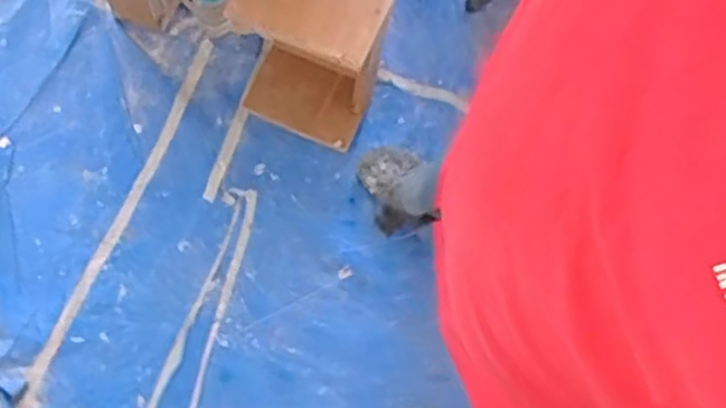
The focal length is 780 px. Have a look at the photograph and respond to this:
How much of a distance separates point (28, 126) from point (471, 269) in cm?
130.2

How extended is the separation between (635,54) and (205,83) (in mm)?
1360

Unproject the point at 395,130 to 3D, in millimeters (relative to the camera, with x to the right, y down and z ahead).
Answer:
(63, -146, 1547)

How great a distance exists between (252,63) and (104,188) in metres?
0.39

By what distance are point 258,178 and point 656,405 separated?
1248 millimetres

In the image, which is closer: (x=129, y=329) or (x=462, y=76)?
(x=129, y=329)

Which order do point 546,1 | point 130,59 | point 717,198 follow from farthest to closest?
point 130,59 → point 546,1 → point 717,198

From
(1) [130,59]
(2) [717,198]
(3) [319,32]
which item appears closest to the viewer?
(2) [717,198]

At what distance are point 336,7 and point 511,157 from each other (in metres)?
0.90

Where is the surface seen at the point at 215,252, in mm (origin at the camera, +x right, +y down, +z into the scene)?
(-279, 91, 1452)

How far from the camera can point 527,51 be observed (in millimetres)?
368

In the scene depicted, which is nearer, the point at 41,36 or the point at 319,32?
the point at 319,32

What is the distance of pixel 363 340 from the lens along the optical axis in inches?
56.25

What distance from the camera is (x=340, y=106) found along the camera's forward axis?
1.55 meters

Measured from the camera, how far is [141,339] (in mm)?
1395

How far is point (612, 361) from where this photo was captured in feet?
1.01

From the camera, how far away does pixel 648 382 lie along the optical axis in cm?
29.0

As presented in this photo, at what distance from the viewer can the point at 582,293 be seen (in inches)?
12.29

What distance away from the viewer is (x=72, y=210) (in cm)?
144.3

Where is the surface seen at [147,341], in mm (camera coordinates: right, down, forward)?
(-395, 252, 1395)

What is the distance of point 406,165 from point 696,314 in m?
1.24

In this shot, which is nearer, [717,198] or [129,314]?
[717,198]

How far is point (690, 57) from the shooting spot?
9.80 inches
